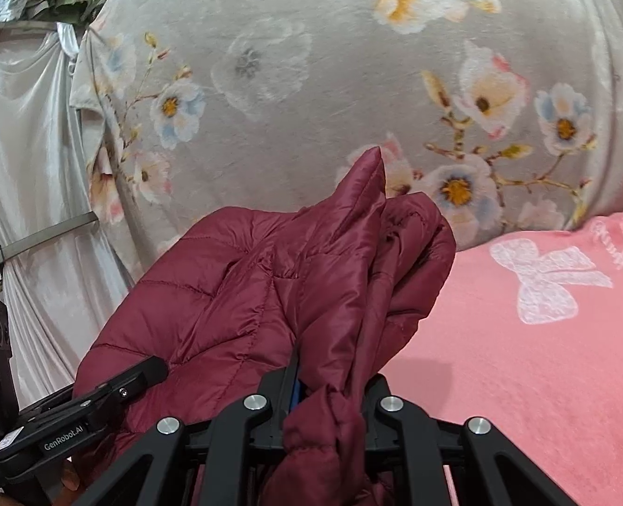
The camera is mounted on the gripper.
- Estimate how far from the lens point 408,47 is.
- Around 15.9 inches
- How far off is point 415,271 from whoever took this picture?
- Around 5.3 inches
- What depth does the camera see point 321,419 at?
- Around 2.7 inches
- does point 250,277 sit closer to the lens than point 513,212 does
- Yes
